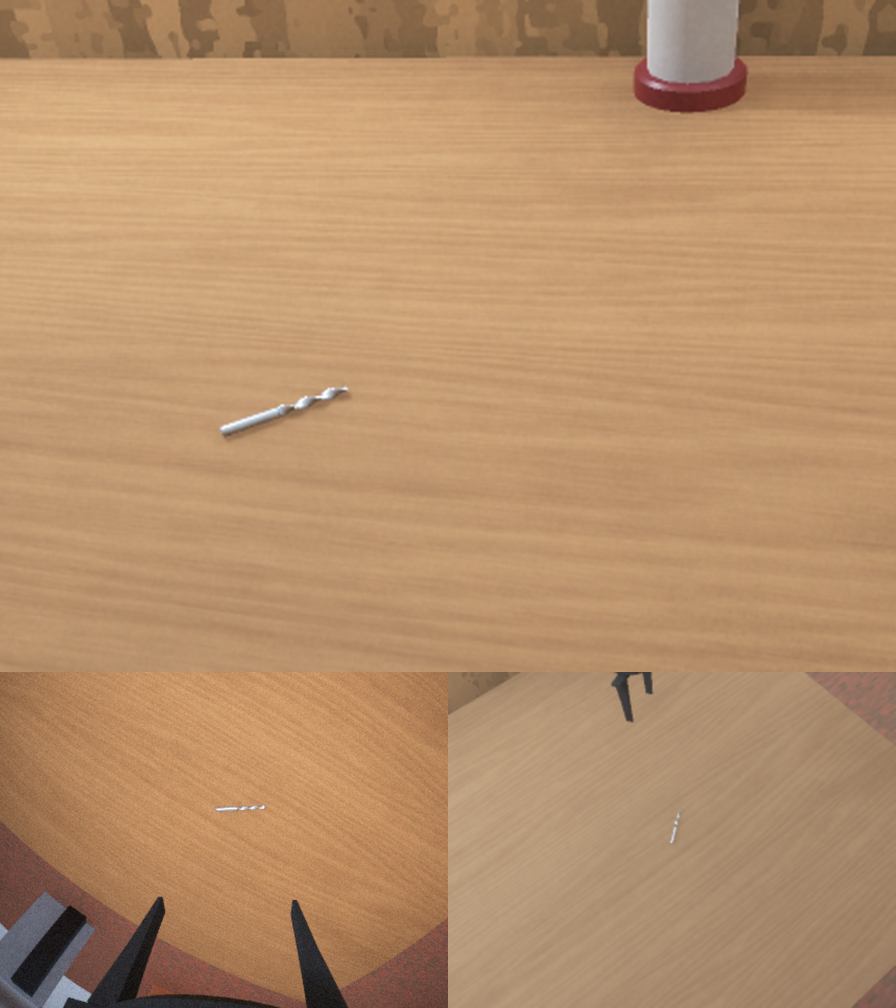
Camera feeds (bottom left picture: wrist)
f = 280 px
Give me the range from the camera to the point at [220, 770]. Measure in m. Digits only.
0.372
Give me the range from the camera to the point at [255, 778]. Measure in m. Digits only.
0.364
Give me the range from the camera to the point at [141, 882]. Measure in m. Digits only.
0.545
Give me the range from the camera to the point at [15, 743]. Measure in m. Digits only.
0.455
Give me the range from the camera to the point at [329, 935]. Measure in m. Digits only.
0.492
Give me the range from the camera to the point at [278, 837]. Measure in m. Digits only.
0.404
